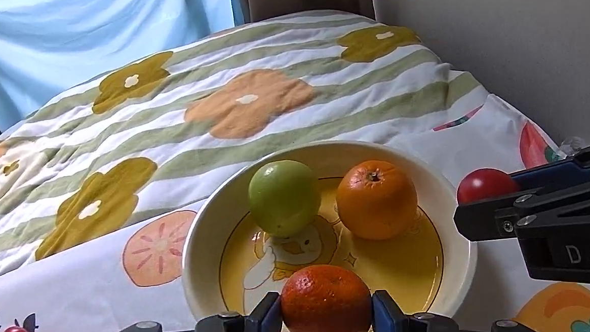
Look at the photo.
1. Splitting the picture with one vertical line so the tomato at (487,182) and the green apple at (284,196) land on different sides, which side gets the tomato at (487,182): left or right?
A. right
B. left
A.
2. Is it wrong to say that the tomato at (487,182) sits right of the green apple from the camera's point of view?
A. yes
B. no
B.
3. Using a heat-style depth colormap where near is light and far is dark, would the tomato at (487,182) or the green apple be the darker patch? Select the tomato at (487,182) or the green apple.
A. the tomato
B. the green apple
B.
